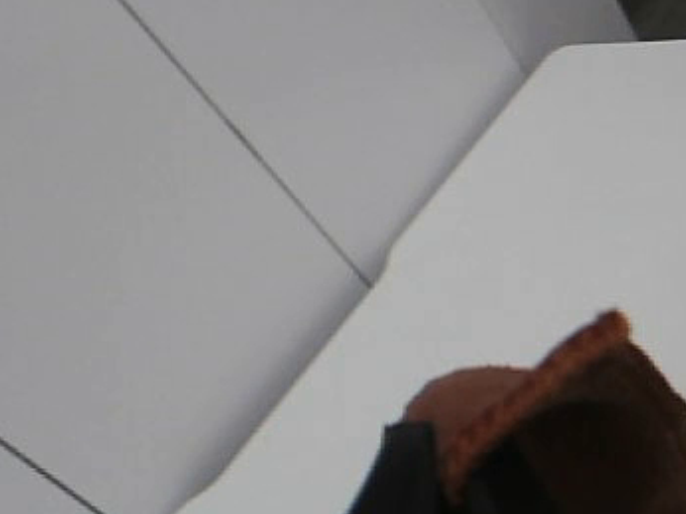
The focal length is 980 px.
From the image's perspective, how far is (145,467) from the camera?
1039 mm

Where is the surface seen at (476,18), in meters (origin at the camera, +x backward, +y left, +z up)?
(-1.247, -0.172, 0.307)

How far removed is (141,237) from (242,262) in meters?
0.117

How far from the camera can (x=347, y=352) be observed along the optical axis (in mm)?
1095

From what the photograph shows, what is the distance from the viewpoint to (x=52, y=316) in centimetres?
96.2

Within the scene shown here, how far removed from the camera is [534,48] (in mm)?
1352

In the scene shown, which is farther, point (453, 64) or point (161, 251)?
point (453, 64)

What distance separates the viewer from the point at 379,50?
45.21 inches

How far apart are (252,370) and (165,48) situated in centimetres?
35.5

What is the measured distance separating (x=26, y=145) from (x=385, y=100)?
41.8 cm

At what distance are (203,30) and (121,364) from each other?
345 millimetres

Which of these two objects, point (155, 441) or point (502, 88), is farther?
point (502, 88)

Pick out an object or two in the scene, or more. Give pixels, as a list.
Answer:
- towel (609, 487)

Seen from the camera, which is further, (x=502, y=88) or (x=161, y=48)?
(x=502, y=88)

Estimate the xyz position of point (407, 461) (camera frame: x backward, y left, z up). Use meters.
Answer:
(-0.104, -0.007, -0.022)

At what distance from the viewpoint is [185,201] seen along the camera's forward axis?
3.352 feet

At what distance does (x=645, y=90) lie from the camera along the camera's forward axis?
1.122m

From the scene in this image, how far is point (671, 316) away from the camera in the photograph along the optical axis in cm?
86.6
